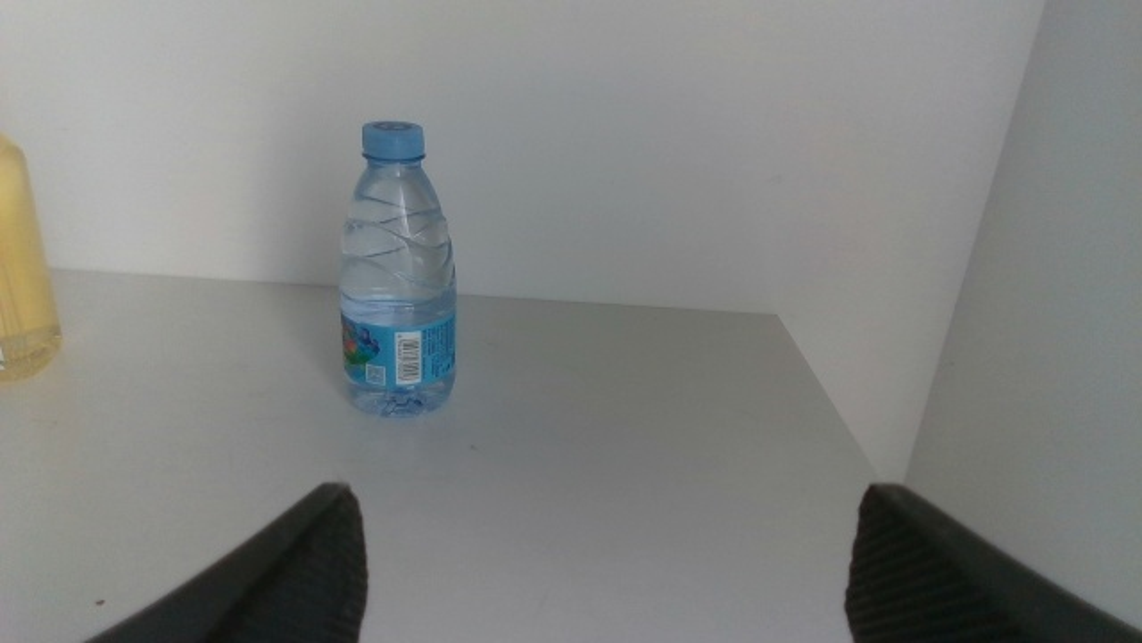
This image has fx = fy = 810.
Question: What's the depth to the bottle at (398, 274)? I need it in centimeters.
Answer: 46.0

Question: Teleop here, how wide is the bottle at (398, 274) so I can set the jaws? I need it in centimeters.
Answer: 6.3

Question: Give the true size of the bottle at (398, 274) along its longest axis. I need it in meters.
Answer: 0.171

